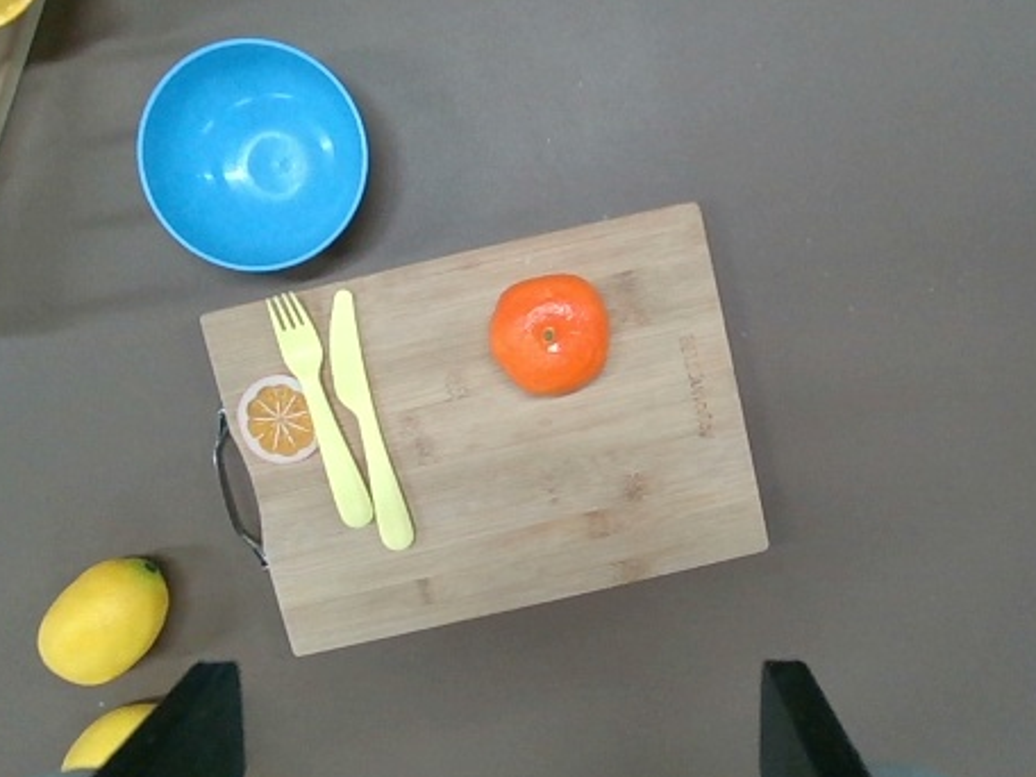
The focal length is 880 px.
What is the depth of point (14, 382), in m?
0.58
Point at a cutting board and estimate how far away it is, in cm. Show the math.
Location: (610, 485)
Edge pixels: (251, 483), (732, 376)
Size in pixels = sqrt((732 - 251)^2 + (483 - 376)^2) = 493 px
Actual size ≈ 32.3 cm
Distance = focal length * actual size / size in pixels = 880 * 32.3 / 493 = 57.7 cm
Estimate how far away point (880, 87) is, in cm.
57.3
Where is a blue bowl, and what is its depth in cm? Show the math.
Location: (251, 135)
Edge pixels: (253, 39), (253, 269)
Size in pixels = 269 - 39 = 230 px
Actual size ≈ 13.5 cm
Distance = focal length * actual size / size in pixels = 880 * 13.5 / 230 = 51.7 cm
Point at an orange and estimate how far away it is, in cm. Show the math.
Location: (548, 321)
Edge pixels: (540, 278), (560, 395)
Size in pixels = sqrt((560 - 540)^2 + (395 - 278)^2) = 119 px
Actual size ≈ 7.1 cm
Distance = focal length * actual size / size in pixels = 880 * 7.1 / 119 = 52.5 cm
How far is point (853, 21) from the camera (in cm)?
56.8
